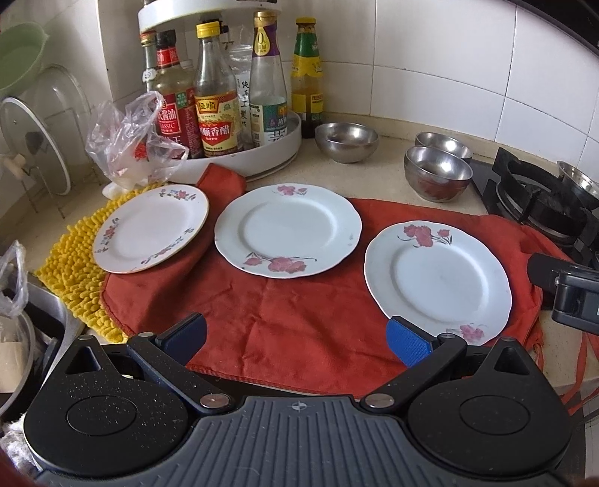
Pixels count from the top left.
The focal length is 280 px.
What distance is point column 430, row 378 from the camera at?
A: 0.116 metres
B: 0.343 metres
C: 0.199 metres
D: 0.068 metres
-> D
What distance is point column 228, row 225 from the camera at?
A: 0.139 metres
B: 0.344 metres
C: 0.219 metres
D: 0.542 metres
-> B
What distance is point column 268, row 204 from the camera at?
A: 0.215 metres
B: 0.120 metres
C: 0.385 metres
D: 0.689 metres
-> C
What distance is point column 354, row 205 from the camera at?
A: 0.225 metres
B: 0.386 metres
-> B
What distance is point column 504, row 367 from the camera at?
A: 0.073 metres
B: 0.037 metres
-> A
